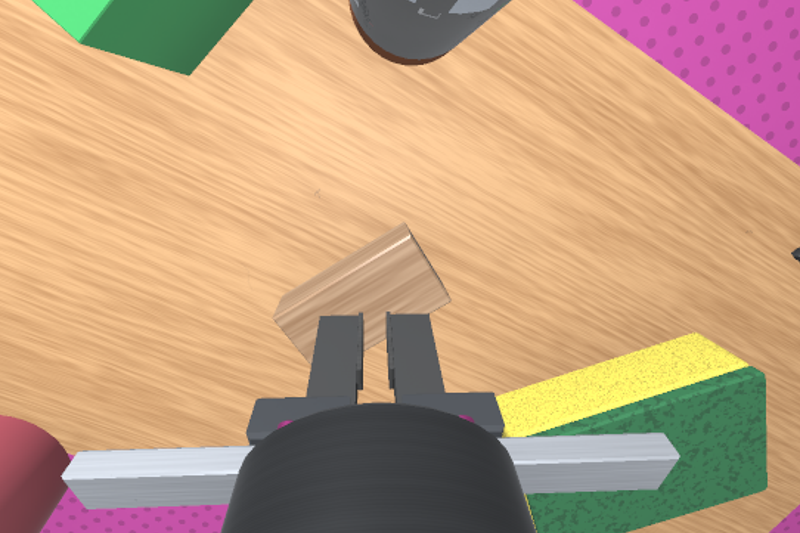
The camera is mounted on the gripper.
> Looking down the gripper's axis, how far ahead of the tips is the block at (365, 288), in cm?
around 2.3 centimetres
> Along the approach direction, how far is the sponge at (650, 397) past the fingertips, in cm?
around 0.8 centimetres
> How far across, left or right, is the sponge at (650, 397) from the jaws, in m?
right: 0.123 metres
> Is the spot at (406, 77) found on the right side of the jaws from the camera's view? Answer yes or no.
yes
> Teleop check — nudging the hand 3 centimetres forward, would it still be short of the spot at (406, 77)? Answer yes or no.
yes
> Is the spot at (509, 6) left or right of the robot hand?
right
